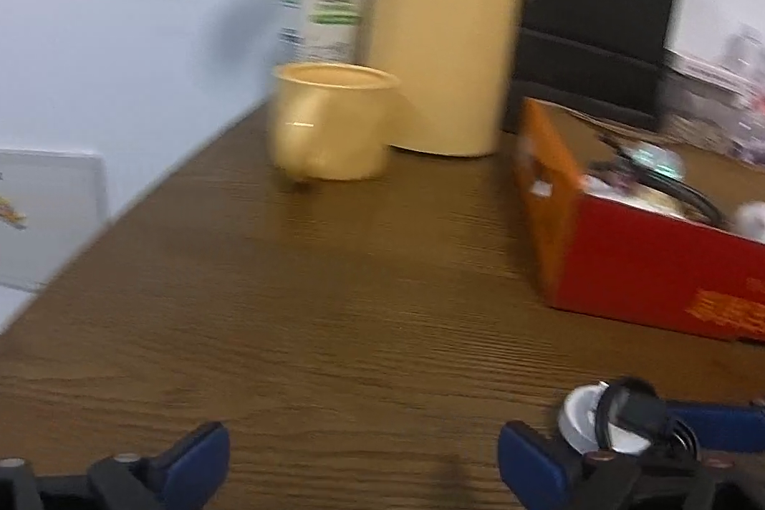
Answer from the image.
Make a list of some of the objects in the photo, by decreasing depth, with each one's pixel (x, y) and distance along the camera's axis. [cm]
1. clear plastic bottle: [743, 54], 56.4 cm
2. yellow mug: [329, 121], 38.3 cm
3. black cable: [678, 190], 31.8 cm

